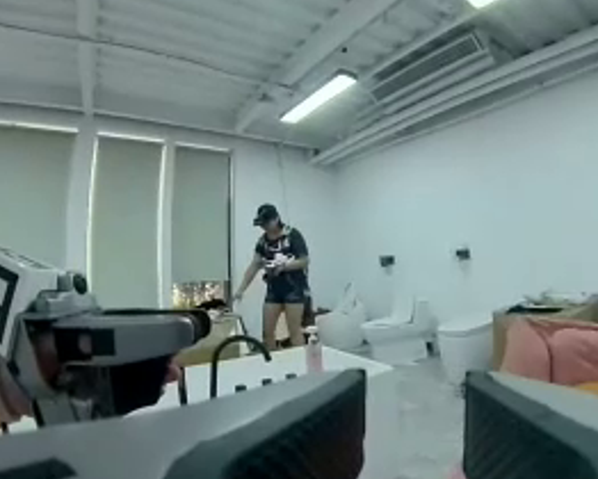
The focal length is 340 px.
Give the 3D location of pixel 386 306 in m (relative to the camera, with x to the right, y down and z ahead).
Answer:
(1.049, 0.849, 4.155)

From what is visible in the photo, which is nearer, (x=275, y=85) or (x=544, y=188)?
(x=544, y=188)

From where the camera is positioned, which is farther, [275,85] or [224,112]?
[224,112]

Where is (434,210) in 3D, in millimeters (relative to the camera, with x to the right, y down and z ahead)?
(1424, -298, 3453)

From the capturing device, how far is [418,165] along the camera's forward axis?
366.4 centimetres

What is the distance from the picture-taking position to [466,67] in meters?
2.40

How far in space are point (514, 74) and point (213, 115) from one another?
3414 mm

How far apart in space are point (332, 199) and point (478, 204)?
8.164 feet

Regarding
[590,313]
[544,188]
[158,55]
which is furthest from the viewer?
[158,55]

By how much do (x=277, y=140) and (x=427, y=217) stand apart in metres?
2.27

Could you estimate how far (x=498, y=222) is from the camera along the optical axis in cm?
274.6

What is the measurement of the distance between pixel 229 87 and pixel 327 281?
281.7 cm

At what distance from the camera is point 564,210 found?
2.17 meters

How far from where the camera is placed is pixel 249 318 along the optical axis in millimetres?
4346

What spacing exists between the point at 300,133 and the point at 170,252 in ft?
7.28

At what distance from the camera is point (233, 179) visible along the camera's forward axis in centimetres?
456.1

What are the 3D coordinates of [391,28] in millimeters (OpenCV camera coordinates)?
(639, -1674, 2369)

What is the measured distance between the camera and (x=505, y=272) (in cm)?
269.2

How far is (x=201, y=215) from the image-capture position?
4.41 metres

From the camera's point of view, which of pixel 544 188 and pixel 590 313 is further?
pixel 544 188

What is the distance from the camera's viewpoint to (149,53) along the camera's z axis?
2.68 meters

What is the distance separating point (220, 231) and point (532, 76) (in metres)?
3.89

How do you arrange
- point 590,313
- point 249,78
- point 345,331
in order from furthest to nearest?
point 345,331, point 249,78, point 590,313
